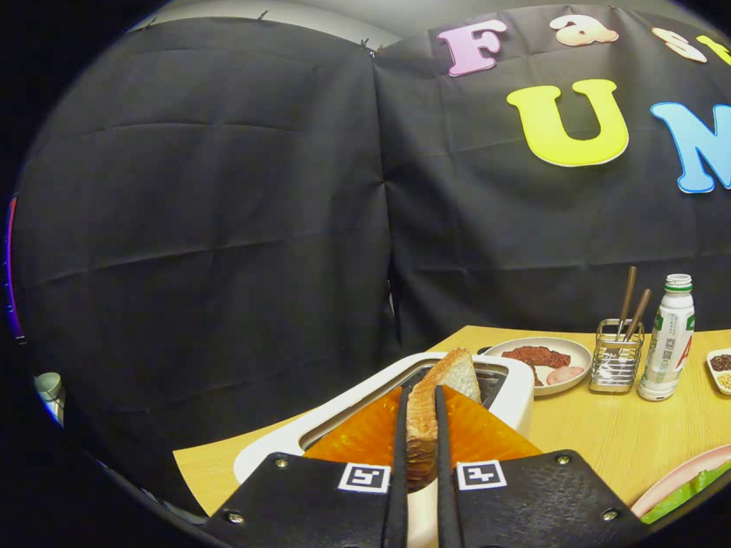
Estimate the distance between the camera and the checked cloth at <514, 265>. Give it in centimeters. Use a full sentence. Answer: I don't see the checked cloth anywhere in the frame.
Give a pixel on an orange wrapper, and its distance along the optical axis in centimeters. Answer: I'd need a view that shows the orange wrapper, and this one doesn't.
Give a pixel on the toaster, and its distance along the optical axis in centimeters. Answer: <508, 385>, 15.2 centimeters
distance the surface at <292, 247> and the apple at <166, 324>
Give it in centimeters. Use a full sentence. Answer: I can't see the apple here.
